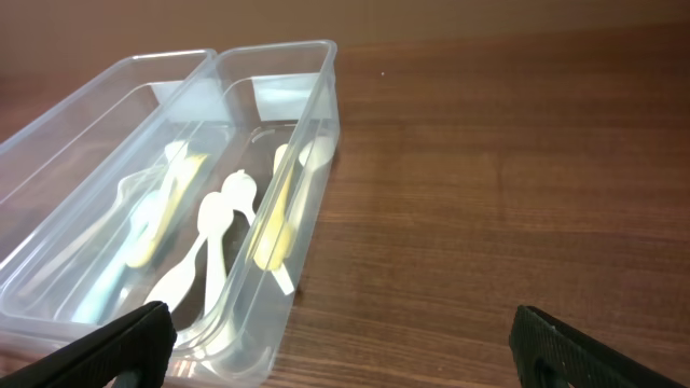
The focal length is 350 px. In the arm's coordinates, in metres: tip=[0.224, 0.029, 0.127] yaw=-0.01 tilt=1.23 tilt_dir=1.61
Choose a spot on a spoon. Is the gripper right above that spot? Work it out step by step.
Spoon: at (238, 190)
Where the gripper would land: below the picture
Offset right in the picture ≈ -0.120 m
Offset up in the picture ≈ 0.205 m
Picture right, in the arm's axes = (cos(yaw), sin(yaw)) = (cos(-0.01), sin(-0.01)) = (1.000, -0.010)
Picture up, in the arm's axes = (-sin(yaw), cos(yaw)) = (0.010, 1.000)
Move = offset right * picture right + offset up * picture up = -0.120 * (1.000, -0.010) + 0.205 * (0.010, 1.000) = (-0.118, 0.206) m
New position = tip + move = (0.224, 0.029) + (-0.118, 0.206) = (0.106, 0.235) m
Distance to move = sqrt((-0.118)^2 + 0.206^2) = 0.237 m
Lined up (within 0.02 m)? 0.237 >= 0.02, so no
